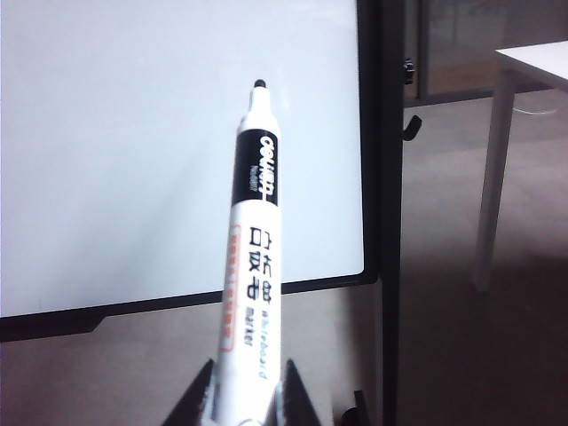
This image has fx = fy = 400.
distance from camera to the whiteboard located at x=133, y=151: 385 millimetres
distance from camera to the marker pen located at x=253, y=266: 101 millimetres
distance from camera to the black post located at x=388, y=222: 426 millimetres
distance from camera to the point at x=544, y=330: 1214 millimetres
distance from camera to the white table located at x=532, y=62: 839 millimetres
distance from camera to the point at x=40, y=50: 338 millimetres
